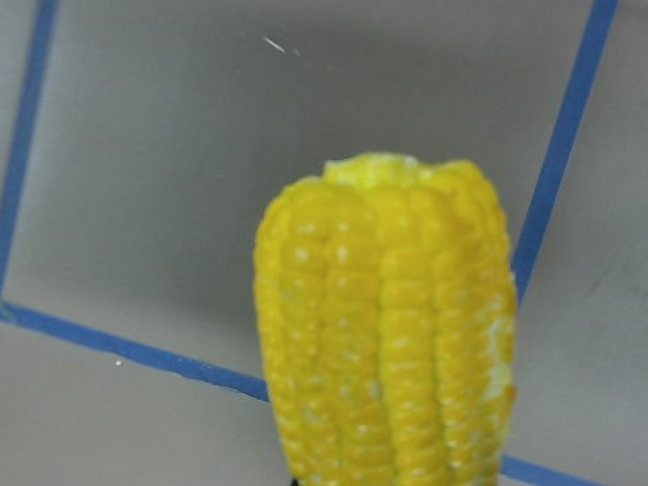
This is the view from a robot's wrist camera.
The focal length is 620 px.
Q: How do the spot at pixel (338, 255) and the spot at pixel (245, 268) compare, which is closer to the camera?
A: That's the spot at pixel (338, 255).
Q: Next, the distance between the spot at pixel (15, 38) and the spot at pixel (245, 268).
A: Best guess: 152 millimetres.
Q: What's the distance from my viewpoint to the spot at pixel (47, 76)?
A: The camera is 294 millimetres from the spot at pixel (47, 76).
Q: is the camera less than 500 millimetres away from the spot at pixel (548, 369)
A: Yep.
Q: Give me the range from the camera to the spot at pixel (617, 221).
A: 276 millimetres or so.
